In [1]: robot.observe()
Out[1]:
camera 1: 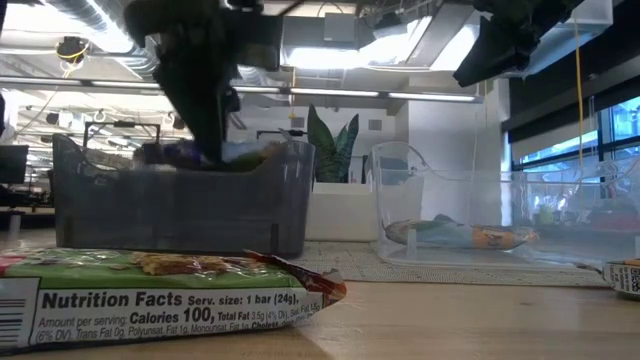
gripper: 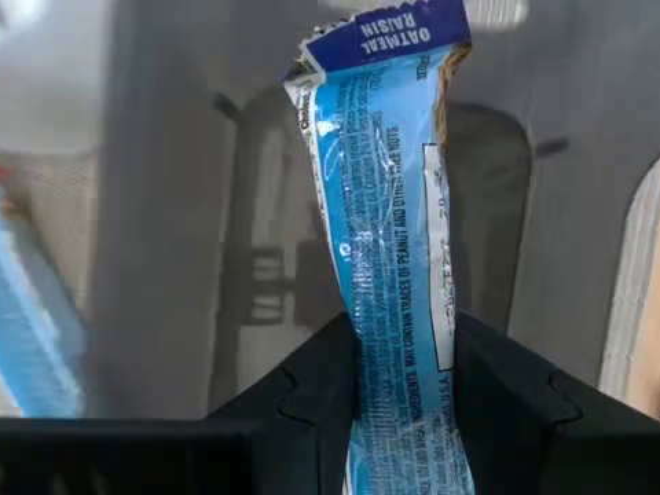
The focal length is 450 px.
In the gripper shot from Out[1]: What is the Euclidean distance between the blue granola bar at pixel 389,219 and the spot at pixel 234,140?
0.116 m
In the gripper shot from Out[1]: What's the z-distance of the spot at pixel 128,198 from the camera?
0.184 m
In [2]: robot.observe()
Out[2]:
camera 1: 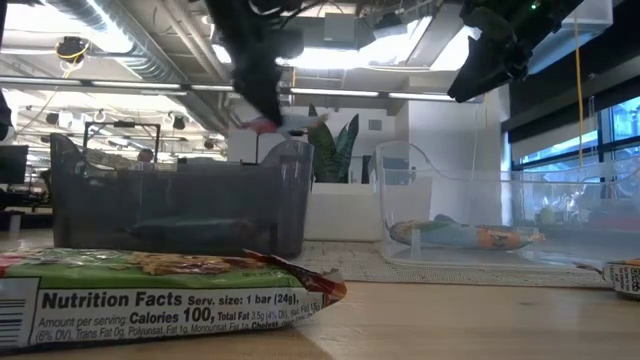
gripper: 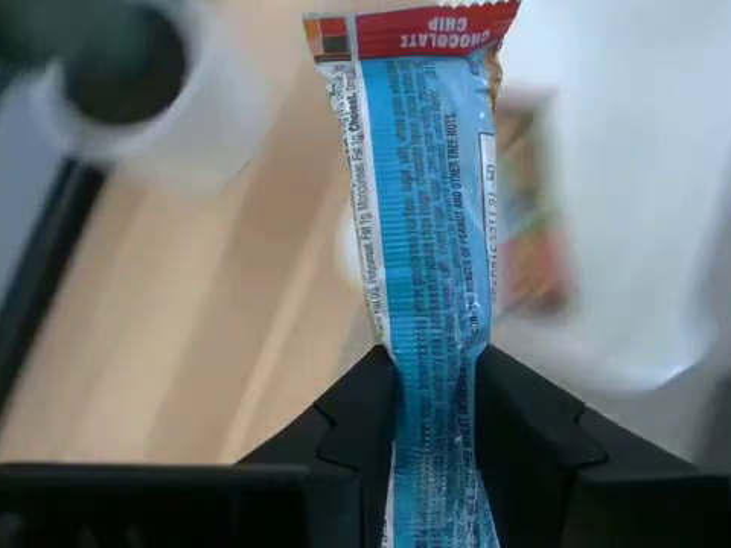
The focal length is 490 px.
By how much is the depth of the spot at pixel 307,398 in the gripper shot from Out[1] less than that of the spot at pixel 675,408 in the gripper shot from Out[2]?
0.178 m
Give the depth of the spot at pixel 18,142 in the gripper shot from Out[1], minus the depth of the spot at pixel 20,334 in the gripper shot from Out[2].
-0.124 m
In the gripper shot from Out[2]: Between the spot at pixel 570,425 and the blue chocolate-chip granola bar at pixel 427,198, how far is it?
0.049 m
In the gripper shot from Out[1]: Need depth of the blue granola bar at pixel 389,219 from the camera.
0.085 m
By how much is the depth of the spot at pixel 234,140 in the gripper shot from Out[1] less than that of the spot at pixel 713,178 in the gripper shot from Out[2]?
0.076 m
